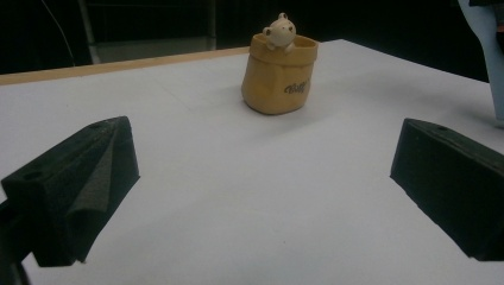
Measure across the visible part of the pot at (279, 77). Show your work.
True size ≈ 7.5 cm
Opposite edges: (248, 67), (311, 80)
Size in the image = sqrt((311 - 248)^2 + (80 - 67)^2) = 64 px
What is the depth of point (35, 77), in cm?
33.0
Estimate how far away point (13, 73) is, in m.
1.243
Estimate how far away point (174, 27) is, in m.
1.670
